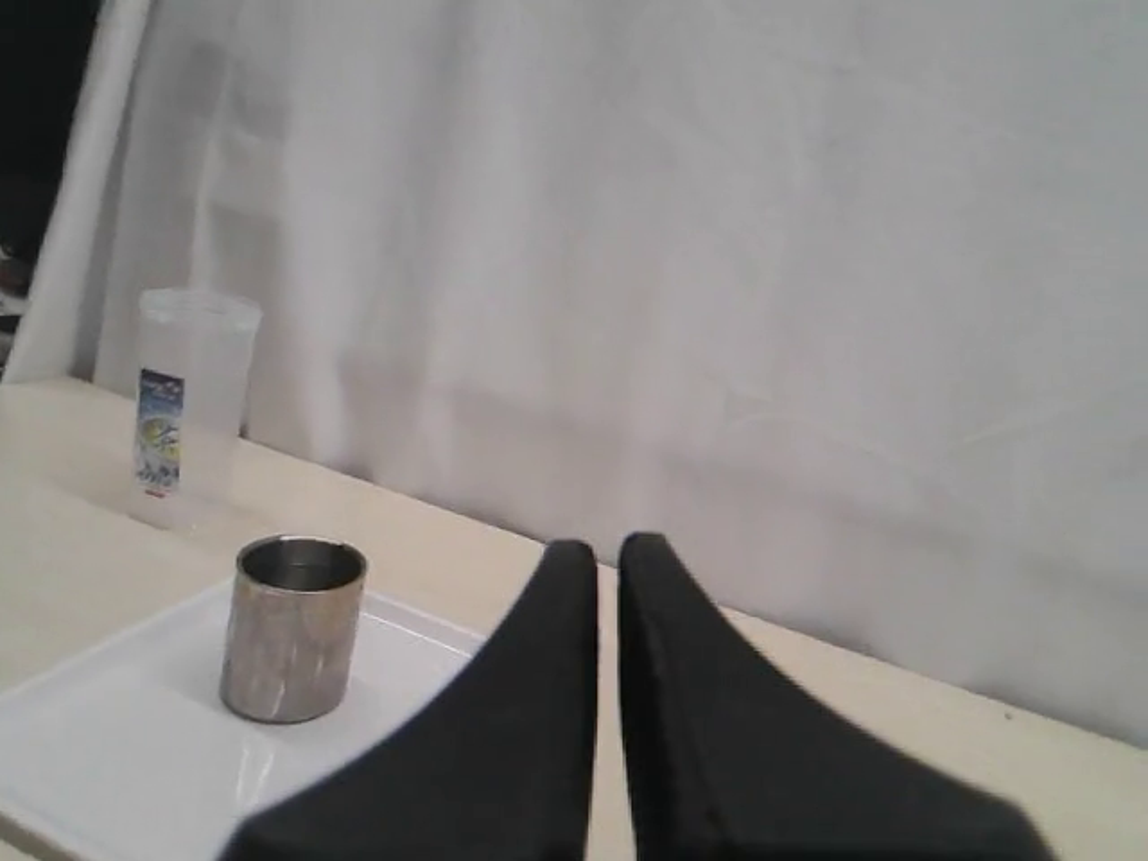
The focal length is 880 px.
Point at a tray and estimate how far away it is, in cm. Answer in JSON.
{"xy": [130, 763], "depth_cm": 44.2}
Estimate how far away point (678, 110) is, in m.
0.690
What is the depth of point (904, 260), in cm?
65.7
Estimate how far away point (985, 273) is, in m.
0.641
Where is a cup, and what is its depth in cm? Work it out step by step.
Location: (296, 596)
Endpoints: (279, 722), (305, 538)
Size in pixels = √((305 - 279)² + (722 - 538)²) = 186 px
Physical size ≈ 10.3 cm
Distance from the camera = focal length · physical size / size in pixels = 880 · 10.3 / 186 = 48.7 cm
